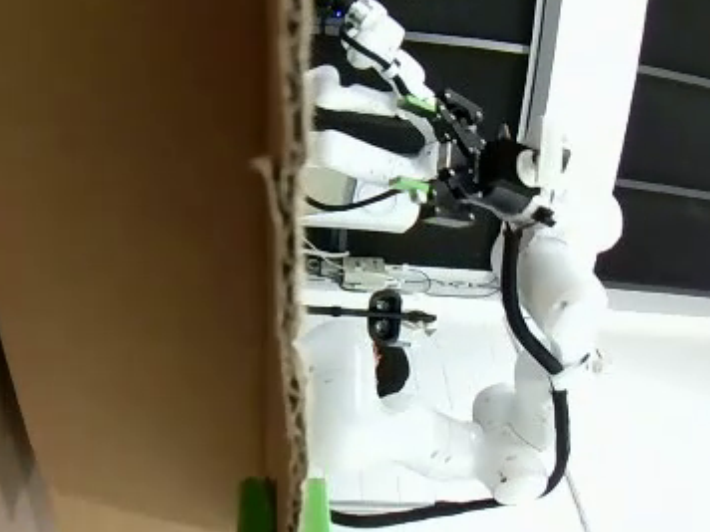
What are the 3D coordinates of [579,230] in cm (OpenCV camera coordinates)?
(27.6, -4.7, 86.0)

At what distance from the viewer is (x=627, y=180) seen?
515.7 centimetres

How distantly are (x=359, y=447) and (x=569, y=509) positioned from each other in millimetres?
3018

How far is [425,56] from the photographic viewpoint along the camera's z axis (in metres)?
4.891

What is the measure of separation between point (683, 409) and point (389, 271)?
7.839 ft

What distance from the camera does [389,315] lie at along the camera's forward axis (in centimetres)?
220.7

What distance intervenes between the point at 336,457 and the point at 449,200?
1.353ft

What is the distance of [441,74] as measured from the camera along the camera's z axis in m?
4.951

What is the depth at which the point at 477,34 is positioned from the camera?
4.788m

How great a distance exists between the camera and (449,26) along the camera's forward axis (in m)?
4.770

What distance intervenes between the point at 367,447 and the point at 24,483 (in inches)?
30.39

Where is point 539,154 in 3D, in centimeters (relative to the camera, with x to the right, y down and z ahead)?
(20.2, -12.3, 76.8)

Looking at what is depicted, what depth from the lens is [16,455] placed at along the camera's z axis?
11.43 inches

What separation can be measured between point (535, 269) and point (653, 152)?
4.705 metres

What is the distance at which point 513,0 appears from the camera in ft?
15.249

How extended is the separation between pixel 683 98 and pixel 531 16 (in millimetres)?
1254

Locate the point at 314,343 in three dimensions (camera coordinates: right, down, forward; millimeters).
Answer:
(-60, 116, 1072)

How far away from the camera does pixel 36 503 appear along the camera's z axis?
0.312 metres
